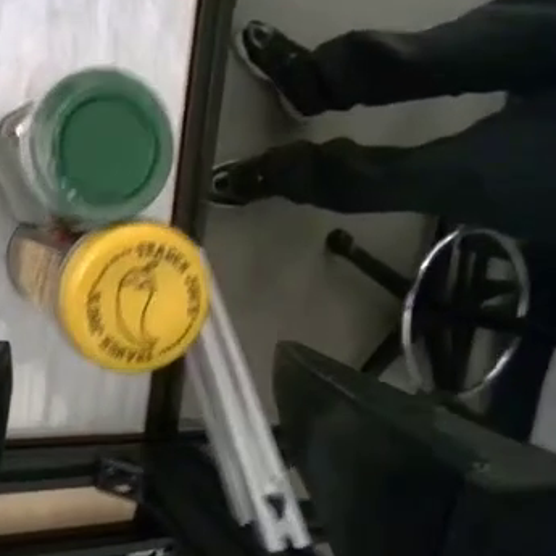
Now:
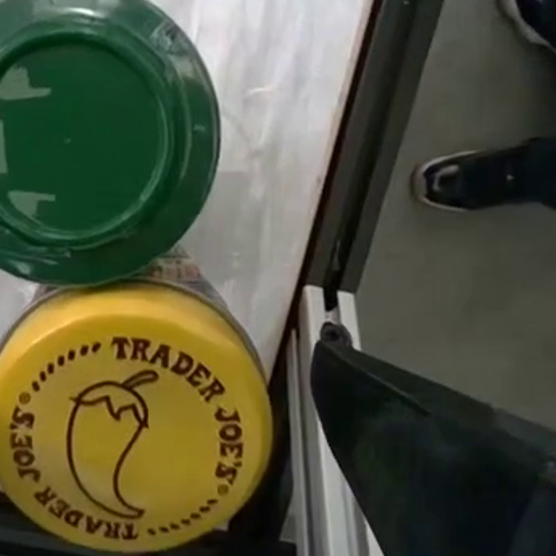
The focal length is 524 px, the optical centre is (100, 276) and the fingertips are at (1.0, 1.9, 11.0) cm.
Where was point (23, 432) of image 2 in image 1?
[94, 305]
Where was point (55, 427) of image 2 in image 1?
[111, 299]
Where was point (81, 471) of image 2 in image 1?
[125, 321]
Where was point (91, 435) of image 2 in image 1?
[128, 300]
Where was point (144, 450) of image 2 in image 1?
[154, 304]
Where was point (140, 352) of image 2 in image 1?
[150, 250]
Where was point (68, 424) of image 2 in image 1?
[117, 296]
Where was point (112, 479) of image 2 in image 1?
[140, 323]
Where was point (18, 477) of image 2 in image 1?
[90, 335]
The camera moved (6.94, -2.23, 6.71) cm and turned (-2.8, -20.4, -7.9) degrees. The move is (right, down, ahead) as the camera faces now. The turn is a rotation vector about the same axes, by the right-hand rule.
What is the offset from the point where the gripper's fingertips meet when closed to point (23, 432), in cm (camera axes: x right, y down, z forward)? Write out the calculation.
In image 1: (94, 305)
Lens distortion: small
Without the rotation = (94, 305) rotated by (2.8, 20.4, 7.9) degrees = (285, 292)
Shift in x = 285 - 23 = 262 px
Pixels from centre = 285 - 100 = 185 px
Depth = (focal length * move right - pixels from centre * move ahead) / shift = (524 * 6.94 - 185 * 6.71) / 262 = (3636.56 - 1241.35) / 262 = 2395.21 / 262 = 9.1 cm
Right of the camera = (x - centre x) * depth / focal length = (23 - 100) * 9.1 / 524 = -1.3 cm
Down from the camera = (y - centre y) * depth / focal length = (432 - 276) * 9.1 / 524 = 2.7 cm
Offset = (right, down, depth) - fingertips = (-1.3, 2.7, 9.1) - (1.0, 1.9, 11.0) = (-2.3, 0.8, -1.9) cm
Would closing now pinch that exact spot? maybe
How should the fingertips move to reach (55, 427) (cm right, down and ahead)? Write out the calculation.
In image 1: (111, 299)
Lens distortion: small
Without the rotation = (111, 299) rotated by (2.8, 20.4, 7.9) degrees = (305, 289)
Shift in x = 305 - 55 = 250 px
Pixels from centre = 305 - 100 = 205 px
Depth = (focal length * move right - pixels from centre * move ahead) / shift = (524 * 6.94 - 205 * 6.71) / 250 = (3636.56 - 1375.55) / 250 = 2261.01 / 250 = 9.0 cm
Right of the camera = (x - centre x) * depth / focal length = (55 - 100) * 9.0 / 524 = -0.8 cm
Down from the camera = (y - centre y) * depth / focal length = (427 - 276) * 9.0 / 524 = 2.6 cm
Offset = (right, down, depth) - fingertips = (-0.8, 2.6, 9.0) - (1.0, 1.9, 11.0) = (-1.8, 0.7, -2.0) cm
Would closing now pinch that exact spot? yes
